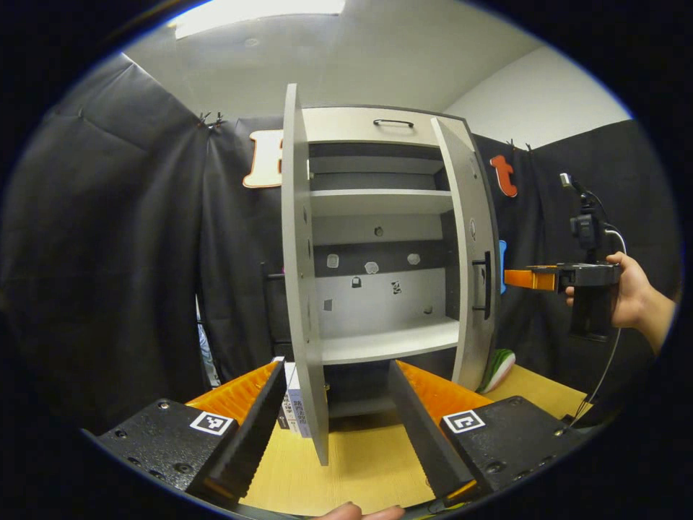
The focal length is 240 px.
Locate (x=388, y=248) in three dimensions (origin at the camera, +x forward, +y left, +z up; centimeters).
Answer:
(80.2, -14.9, 4.8)

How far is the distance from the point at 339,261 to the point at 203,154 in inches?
30.18

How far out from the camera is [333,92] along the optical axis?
5.217 ft

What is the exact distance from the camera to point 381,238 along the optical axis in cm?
80.2

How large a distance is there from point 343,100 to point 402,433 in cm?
266.5

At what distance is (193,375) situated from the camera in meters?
0.574

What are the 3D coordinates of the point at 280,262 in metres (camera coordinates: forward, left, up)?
(0.834, 0.246, -0.010)

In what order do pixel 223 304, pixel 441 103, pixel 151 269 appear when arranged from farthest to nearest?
pixel 441 103 > pixel 223 304 > pixel 151 269

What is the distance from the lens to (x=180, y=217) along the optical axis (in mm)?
624

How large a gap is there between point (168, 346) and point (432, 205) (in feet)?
3.162

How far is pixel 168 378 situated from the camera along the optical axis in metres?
0.441

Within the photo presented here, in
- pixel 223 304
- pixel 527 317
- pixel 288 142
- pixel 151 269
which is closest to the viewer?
pixel 288 142

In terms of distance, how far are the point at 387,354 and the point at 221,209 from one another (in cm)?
79.9

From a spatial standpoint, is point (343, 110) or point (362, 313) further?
point (362, 313)

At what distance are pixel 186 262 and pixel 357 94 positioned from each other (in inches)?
84.79

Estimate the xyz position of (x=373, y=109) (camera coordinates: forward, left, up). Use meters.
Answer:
(0.532, -0.084, 0.495)

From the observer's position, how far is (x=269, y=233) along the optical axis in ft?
2.698

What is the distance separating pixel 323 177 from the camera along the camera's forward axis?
786mm

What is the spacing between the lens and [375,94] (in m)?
1.667

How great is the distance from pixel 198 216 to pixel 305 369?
0.772 metres

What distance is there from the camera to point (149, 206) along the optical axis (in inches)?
18.26

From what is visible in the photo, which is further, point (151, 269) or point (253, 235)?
point (253, 235)

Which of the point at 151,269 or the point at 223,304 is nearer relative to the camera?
the point at 151,269
